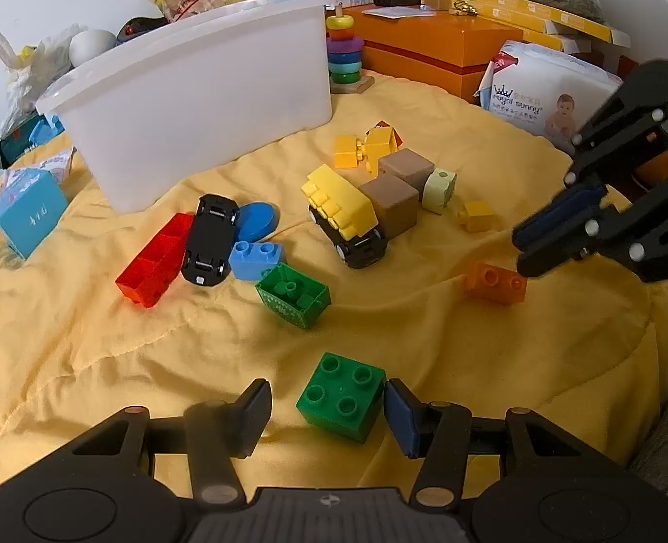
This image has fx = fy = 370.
The additional distance from the camera to the spot at <380, 70>, beyond the spot at <528, 338>, is 28 centimetres.
The distance from the camera to the spot at <430, 406> is 10 centimetres.
Measured in 3D, the distance from the spot at <72, 289> to the spot at <528, 338> is 30 centimetres.
Measured from the camera, the spot at <137, 183> is 27 centimetres away.
The spot at <72, 289> has a depth from the camera of 22 centimetres.
